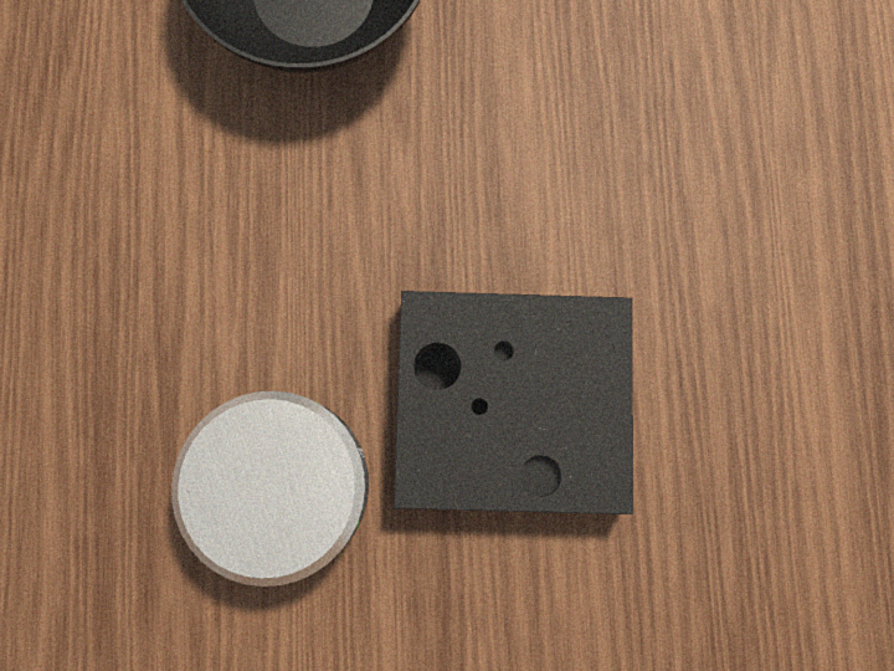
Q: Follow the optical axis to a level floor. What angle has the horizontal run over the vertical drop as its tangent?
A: approximately 8°
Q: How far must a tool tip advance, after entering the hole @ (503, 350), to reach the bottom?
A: approximately 0.8cm
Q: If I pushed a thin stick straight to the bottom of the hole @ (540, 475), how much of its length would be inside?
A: approximately 0.6cm
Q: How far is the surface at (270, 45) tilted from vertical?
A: approximately 48°
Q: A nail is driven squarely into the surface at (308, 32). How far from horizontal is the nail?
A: approximately 90°
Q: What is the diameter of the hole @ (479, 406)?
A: approximately 0.8cm
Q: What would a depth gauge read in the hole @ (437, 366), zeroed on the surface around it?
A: approximately 2.5cm
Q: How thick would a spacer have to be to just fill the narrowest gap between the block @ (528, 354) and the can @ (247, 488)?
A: approximately 1.3cm
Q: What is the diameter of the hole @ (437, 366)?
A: approximately 2.2cm
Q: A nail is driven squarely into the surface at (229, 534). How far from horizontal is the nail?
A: approximately 90°
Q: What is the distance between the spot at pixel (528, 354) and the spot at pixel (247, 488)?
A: approximately 13.9cm
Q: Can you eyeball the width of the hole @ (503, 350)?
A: approximately 0.9cm
